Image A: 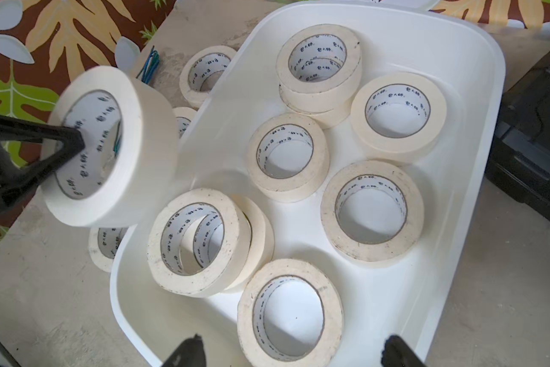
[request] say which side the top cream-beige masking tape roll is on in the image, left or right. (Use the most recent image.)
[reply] left
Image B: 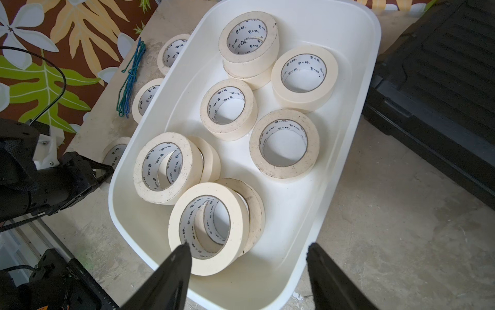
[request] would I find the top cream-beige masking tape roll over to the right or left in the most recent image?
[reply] left
